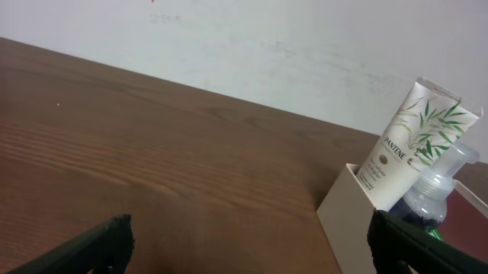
How far forward, along the gripper's axis, is the tube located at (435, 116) from the tips of the jaws?
1. 5.4 in
2. 3.2 in
-> 1.
sideways offset the tube vs gripper
1. 6.7 in right
2. 6.7 in left
-> 1.
